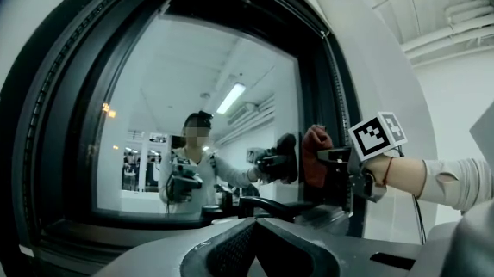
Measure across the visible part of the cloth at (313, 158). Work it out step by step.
Actual size ≈ 15.4 cm
Edges: (308, 184), (321, 126)
Size in the image = sqrt((321 - 308)^2 + (184 - 126)^2) = 59 px
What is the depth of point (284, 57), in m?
0.595
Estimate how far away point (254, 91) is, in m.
2.539
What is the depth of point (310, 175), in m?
0.323
